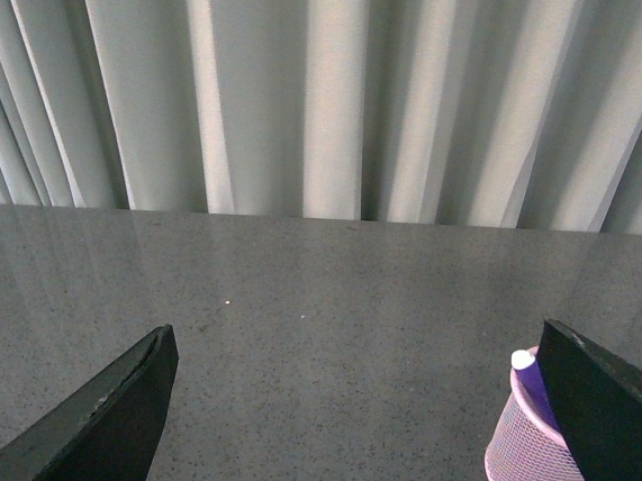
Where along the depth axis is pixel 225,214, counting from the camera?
68.7 centimetres
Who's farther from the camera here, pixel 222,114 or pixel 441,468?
Pixel 222,114
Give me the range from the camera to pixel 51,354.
42.9 centimetres
